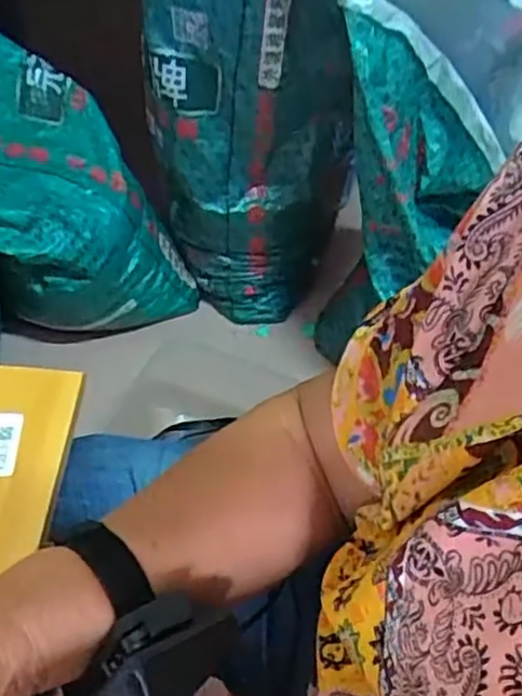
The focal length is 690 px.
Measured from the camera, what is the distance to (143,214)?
112.9 centimetres

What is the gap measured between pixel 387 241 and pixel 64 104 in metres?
0.54

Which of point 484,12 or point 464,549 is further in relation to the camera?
point 484,12

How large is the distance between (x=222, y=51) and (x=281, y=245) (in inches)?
12.90

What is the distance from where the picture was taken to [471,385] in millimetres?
247

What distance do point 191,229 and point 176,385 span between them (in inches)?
10.18

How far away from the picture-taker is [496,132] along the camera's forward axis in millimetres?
916

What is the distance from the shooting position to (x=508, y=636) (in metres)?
0.20

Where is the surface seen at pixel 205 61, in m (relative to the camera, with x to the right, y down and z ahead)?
(-0.070, -0.364, 0.970)

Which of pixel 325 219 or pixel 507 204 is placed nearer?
pixel 507 204

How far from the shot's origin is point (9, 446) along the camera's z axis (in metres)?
0.43

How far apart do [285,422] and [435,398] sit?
0.402ft

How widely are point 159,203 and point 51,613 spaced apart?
100.4 centimetres

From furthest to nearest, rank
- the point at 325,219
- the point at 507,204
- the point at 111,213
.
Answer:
the point at 325,219
the point at 111,213
the point at 507,204

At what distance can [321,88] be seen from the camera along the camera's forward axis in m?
1.01

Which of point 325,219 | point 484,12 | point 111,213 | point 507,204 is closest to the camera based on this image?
point 507,204

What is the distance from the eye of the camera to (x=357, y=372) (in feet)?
1.04

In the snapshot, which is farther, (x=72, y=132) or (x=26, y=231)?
(x=72, y=132)

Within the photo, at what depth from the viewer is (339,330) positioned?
1119 mm

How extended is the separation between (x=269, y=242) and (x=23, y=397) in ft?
2.52

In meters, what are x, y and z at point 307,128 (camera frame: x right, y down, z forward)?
(0.069, -0.310, 1.061)

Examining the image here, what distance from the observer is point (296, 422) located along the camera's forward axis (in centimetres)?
36.8

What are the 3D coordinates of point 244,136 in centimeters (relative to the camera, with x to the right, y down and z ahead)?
(-2.2, -29.7, 106.1)
